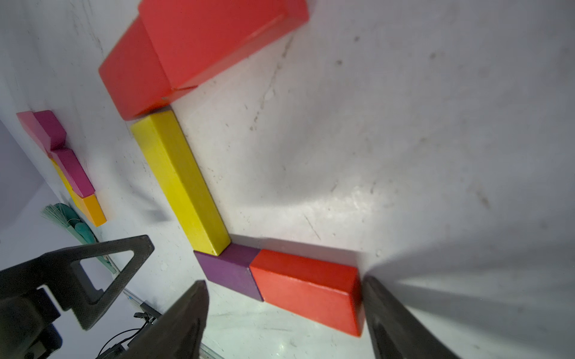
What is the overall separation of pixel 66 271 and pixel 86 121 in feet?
0.42

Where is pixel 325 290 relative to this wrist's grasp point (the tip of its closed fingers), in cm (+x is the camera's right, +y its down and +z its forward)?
(1.9, -0.1, -0.1)

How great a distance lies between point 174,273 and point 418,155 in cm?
29.3

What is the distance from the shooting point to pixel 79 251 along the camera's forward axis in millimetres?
177

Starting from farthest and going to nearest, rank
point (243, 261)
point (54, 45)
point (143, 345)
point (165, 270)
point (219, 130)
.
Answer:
point (165, 270) → point (54, 45) → point (243, 261) → point (219, 130) → point (143, 345)

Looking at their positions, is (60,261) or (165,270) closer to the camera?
(60,261)

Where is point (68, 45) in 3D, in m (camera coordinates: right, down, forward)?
(-0.160, -0.089, 0.149)

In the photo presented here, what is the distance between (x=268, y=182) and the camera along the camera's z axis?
10.2 centimetres

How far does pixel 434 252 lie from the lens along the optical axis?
0.244 feet

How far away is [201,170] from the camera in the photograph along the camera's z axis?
12.8 cm

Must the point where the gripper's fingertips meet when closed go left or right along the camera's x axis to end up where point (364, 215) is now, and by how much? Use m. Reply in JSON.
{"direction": "right", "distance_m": 0.032}

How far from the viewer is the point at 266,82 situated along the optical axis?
7.9cm

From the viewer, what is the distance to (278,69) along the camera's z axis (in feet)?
0.24

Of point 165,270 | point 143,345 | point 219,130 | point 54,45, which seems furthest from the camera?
point 165,270

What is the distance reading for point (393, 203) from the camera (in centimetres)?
7.4

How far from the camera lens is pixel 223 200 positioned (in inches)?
5.11

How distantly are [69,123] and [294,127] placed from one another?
0.934ft

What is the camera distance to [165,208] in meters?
0.18

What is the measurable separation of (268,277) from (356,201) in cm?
6.6

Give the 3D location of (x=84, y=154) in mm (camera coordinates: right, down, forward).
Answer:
(-239, -23, 242)

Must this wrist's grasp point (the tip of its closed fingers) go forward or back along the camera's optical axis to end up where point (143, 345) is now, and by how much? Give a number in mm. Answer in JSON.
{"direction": "back", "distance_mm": 34}

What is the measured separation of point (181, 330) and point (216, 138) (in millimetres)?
79

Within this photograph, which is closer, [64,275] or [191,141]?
[191,141]

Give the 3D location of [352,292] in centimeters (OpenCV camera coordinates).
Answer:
(3.1, 4.9, 9.0)

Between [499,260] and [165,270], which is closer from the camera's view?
[499,260]

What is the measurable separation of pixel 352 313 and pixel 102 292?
0.23 meters

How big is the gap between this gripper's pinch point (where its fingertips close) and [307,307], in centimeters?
2.2
